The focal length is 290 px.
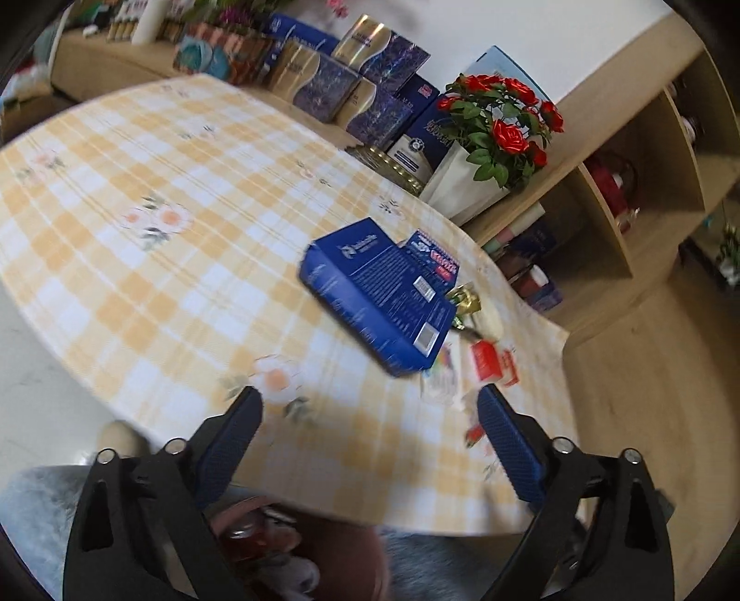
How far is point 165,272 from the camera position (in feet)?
0.59

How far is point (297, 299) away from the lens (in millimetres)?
249

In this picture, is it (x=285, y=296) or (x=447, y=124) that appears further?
(x=447, y=124)

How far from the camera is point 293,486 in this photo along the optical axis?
15.9 cm

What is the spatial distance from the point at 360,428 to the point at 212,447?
0.17 metres

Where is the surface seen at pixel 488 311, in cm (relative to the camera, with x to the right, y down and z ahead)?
(21.6, 0.8, 48.0)

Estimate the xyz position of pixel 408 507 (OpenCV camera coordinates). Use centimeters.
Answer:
(3.5, 17.1, 19.7)

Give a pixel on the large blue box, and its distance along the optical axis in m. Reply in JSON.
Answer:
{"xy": [384, 296], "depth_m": 0.259}

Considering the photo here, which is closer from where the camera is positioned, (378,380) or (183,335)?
(183,335)

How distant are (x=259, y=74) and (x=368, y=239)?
0.73m

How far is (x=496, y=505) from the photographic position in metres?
0.25

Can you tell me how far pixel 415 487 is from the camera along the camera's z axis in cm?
21.2

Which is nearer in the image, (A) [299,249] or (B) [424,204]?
(A) [299,249]

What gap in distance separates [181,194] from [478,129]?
1.740 ft

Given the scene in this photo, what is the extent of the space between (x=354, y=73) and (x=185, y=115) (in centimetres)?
46.3

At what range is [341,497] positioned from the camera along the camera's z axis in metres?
0.17

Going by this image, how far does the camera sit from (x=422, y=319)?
27.8 cm

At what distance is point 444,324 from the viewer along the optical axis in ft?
0.96
